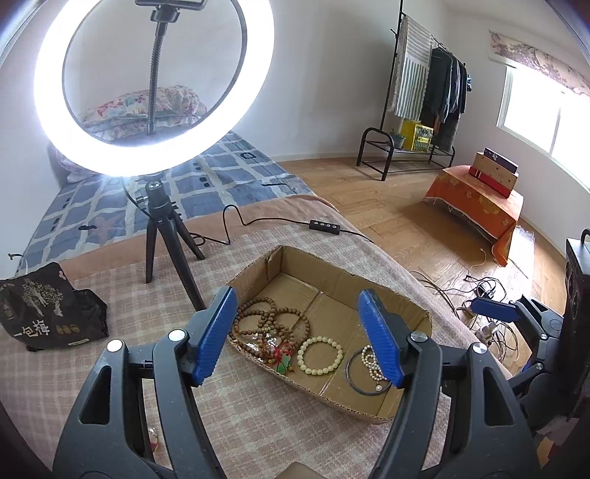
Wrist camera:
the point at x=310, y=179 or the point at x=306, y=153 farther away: The point at x=306, y=153.
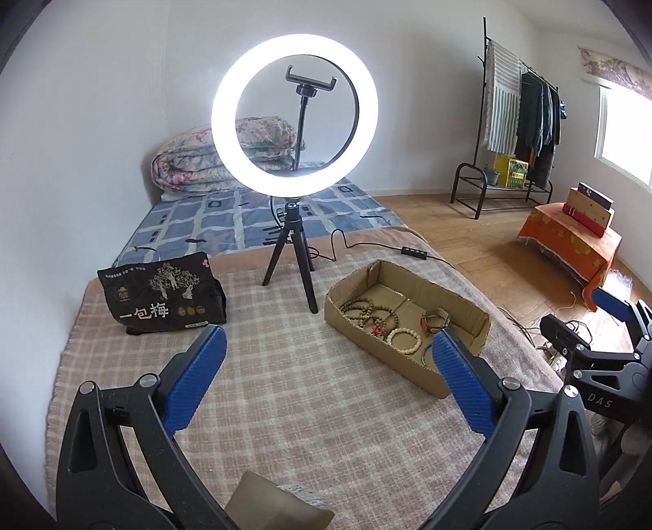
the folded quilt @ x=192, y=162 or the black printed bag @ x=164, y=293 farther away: The folded quilt.
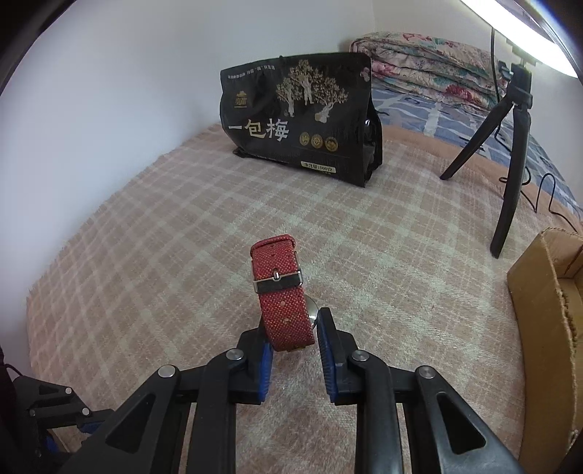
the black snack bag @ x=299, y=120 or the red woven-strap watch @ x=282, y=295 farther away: The black snack bag.
